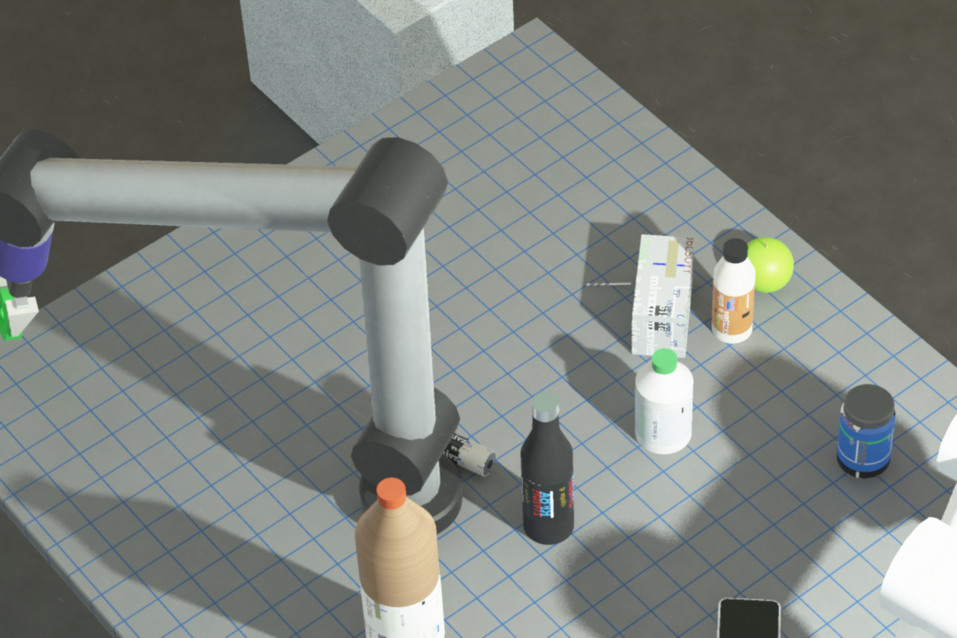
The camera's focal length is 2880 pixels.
The point at (348, 231) closer than 100cm to the lens?

no

Find the distance between the box at (662, 294) and the camera. [cm] Tell me briefly.

Measured from the camera, the box at (662, 294) is 351cm away.

If I'm looking through this camera, how far away is the point at (650, 449)? [cm] Tell me briefly.

The point at (650, 449) lies at roughly 345cm from the camera.

